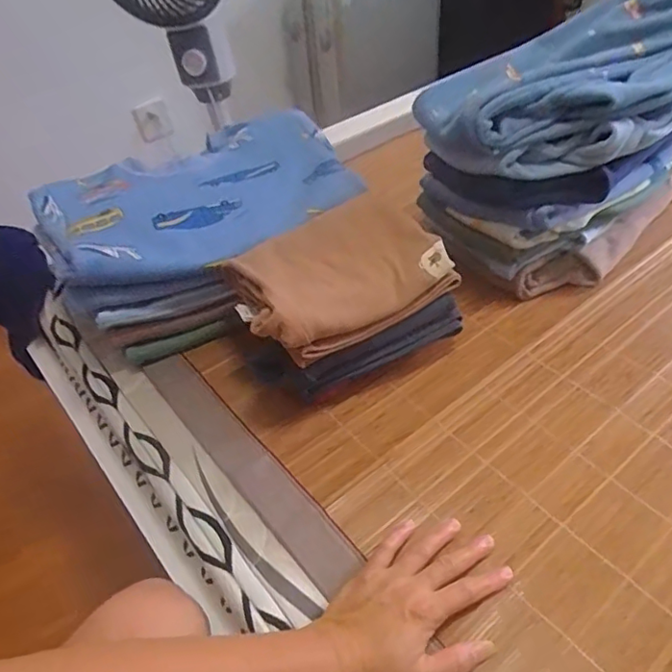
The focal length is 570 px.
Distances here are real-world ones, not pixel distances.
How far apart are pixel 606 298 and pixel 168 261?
501 mm

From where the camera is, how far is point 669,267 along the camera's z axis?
0.70m

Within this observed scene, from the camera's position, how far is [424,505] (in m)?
0.50

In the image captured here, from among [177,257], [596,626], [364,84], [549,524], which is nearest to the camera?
[596,626]

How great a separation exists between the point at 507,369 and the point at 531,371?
0.03m

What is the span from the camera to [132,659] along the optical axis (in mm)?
314

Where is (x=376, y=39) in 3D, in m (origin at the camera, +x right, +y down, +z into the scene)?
(0.105, -0.728, 1.482)

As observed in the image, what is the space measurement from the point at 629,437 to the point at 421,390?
207 millimetres

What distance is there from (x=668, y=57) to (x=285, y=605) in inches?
25.42

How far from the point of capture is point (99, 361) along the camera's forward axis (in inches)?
25.49

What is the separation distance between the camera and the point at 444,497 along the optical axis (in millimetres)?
498

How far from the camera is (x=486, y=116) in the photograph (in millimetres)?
569

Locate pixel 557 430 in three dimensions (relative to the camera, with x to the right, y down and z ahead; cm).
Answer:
(21.8, 9.3, 53.9)

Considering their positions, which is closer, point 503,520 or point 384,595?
point 384,595

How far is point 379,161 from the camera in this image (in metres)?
0.94

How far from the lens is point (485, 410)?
56.6 centimetres

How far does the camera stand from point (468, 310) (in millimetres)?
679

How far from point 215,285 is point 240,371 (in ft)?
0.33

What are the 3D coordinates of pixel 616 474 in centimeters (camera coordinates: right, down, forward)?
(25.8, 12.8, 49.8)

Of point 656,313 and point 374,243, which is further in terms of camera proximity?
point 656,313

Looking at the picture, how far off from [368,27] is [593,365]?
1.18 metres

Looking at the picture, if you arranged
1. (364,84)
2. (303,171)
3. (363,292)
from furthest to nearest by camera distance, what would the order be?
(364,84) → (303,171) → (363,292)
